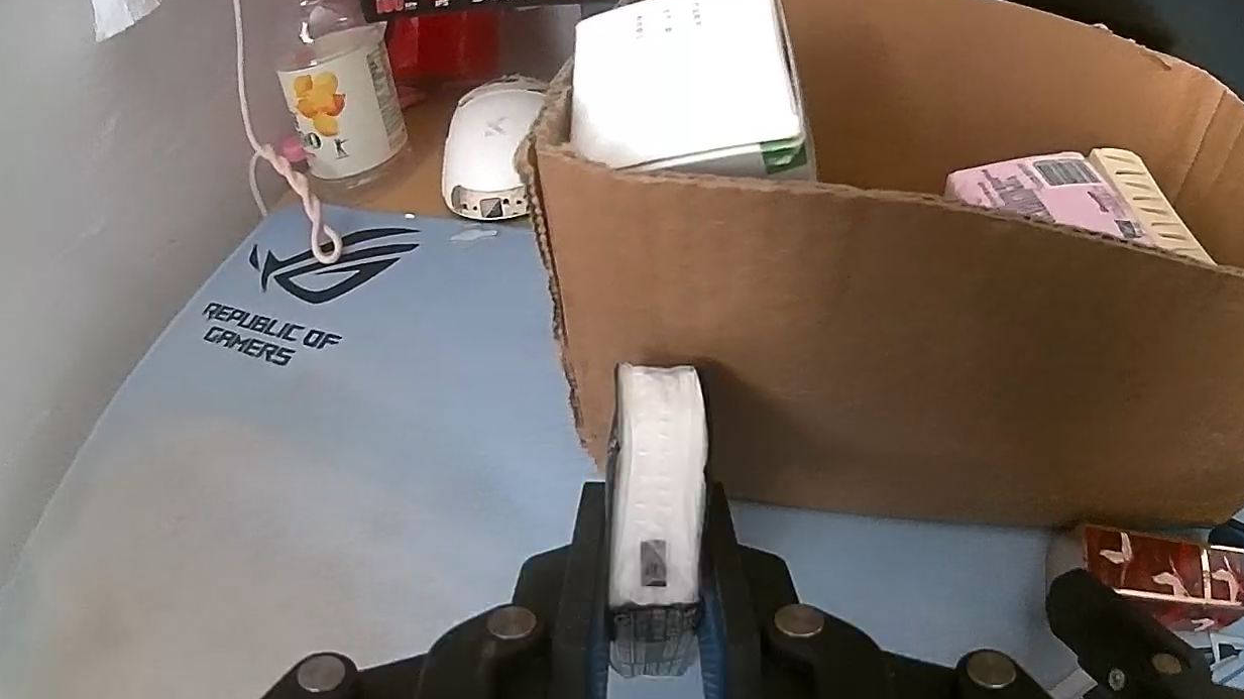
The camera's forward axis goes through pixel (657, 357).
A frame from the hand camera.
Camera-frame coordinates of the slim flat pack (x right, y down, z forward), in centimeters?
(0.1, 2.2, 10.0)
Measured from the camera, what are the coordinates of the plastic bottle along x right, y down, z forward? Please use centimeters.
(-14.5, -11.7, 23.9)
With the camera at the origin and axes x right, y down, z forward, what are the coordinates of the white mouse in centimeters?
(-7.4, -8.2, 25.8)
